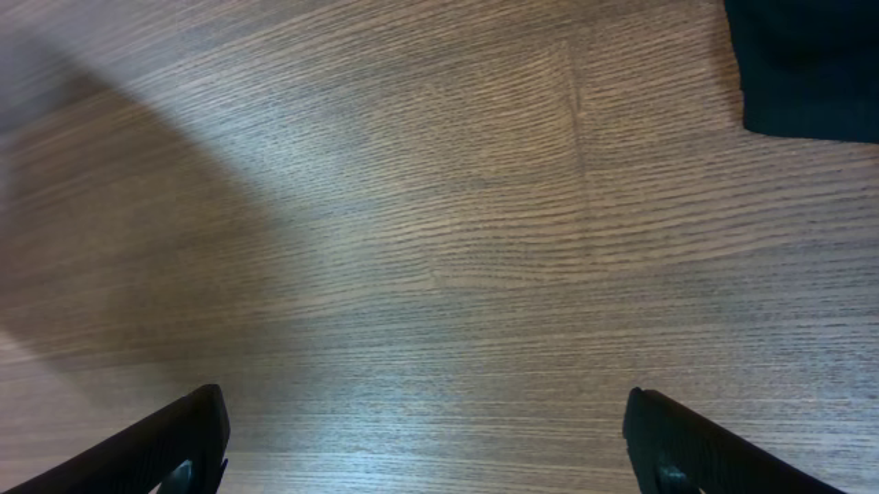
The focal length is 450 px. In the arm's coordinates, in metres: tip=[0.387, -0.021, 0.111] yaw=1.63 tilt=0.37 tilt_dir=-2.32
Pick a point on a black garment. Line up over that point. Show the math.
Black garment: pixel (804, 40)
Spot straight below the gripper: (503, 279)
Error right in the image ≈ 0.106 m
Error up in the image ≈ 0.098 m
Image right, in the arm's axes = (cos(yaw), sin(yaw)) = (cos(1.63), sin(1.63)) = (-0.059, 0.998)
Image up, in the arm's axes = (-sin(yaw), cos(yaw)) = (-0.998, -0.059)
Move = error right × image right + error up × image up = 0.106 × (-0.059, 0.998) + 0.098 × (-0.998, -0.059) = (-0.104, 0.100) m
Goal = tip + move = (0.387, -0.021) + (-0.104, 0.100) = (0.283, 0.079) m
Distance to move = √((-0.104)² + 0.100²) = 0.144 m
Lined up to begin with (within 0.02 m)? 0.144 ≥ 0.02, so no
